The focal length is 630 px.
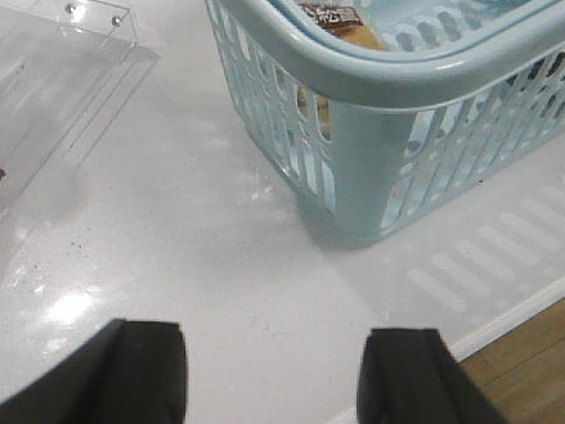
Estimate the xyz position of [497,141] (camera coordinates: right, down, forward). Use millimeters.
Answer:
(133, -43, 393)

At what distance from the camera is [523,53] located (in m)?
0.263

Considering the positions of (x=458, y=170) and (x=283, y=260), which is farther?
(x=283, y=260)

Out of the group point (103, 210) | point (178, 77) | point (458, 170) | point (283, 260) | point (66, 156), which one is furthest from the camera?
point (178, 77)

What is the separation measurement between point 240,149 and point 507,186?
191 mm

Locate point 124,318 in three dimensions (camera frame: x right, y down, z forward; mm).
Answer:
(-98, 66, 391)

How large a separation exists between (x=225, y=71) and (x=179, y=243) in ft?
0.398

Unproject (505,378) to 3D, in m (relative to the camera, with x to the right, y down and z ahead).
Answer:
(0.415, 0.311, 1.182)

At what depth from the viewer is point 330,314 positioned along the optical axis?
0.390 meters

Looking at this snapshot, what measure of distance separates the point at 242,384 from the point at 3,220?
207 millimetres

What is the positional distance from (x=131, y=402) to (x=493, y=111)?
0.297 metres

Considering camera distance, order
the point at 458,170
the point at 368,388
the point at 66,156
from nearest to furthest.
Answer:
the point at 368,388
the point at 458,170
the point at 66,156

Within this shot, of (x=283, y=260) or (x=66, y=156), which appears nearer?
(x=283, y=260)

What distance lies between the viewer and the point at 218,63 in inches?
20.37

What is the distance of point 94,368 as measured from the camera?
9.6cm

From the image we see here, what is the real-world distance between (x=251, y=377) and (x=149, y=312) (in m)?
0.077

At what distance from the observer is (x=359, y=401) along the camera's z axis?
11.7cm

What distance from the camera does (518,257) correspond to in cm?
40.7

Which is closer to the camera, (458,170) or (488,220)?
(458,170)

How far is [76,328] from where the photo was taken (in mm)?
391

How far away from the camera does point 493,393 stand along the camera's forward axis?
3.824 feet

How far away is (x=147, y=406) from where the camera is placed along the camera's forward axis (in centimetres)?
9.0
